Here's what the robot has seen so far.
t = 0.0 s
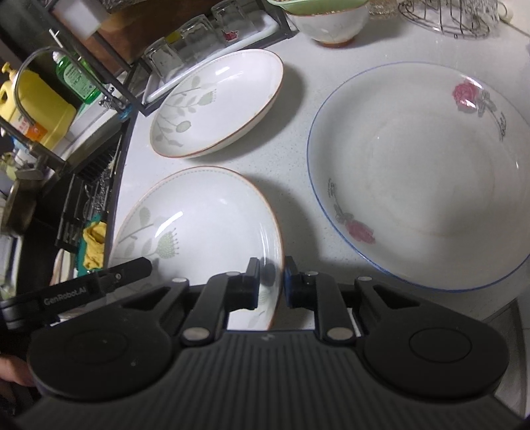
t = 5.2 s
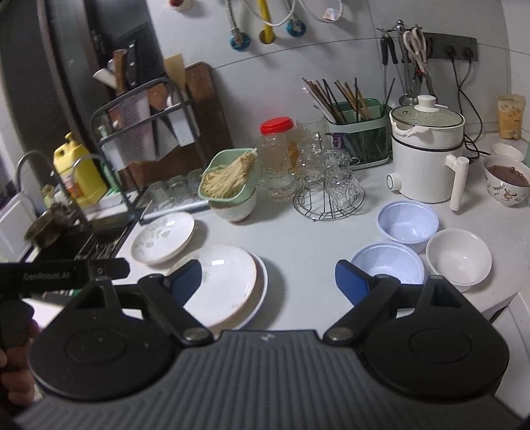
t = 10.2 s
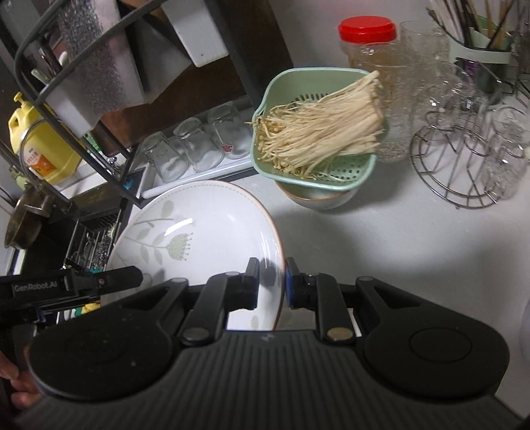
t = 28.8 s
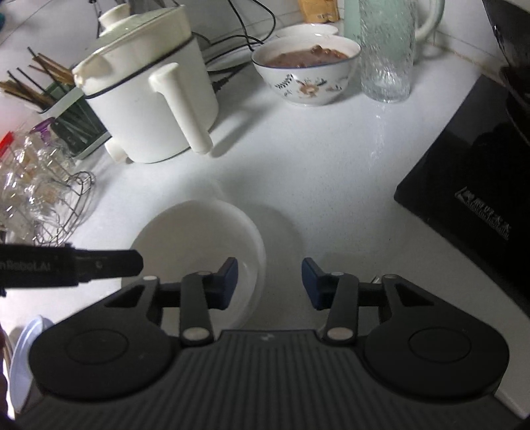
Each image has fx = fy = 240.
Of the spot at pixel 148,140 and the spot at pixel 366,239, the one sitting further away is the spot at pixel 148,140.
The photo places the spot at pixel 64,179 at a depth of 31.8 cm.
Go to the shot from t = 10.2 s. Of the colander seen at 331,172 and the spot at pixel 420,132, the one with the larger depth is the spot at pixel 420,132.
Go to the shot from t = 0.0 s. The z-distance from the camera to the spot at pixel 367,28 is 27.9 cm.
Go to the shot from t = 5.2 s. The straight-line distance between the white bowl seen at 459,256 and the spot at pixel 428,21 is 68.2 cm.
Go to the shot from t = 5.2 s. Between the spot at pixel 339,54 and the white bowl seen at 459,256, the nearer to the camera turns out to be the white bowl seen at 459,256.
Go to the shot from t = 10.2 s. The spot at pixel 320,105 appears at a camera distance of 22.6 cm.
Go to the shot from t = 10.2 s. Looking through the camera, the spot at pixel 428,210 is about 26.7 cm away.
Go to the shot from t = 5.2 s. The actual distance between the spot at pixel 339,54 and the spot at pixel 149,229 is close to 71.2 cm.
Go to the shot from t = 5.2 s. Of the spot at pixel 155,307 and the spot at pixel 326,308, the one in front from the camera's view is the spot at pixel 155,307.
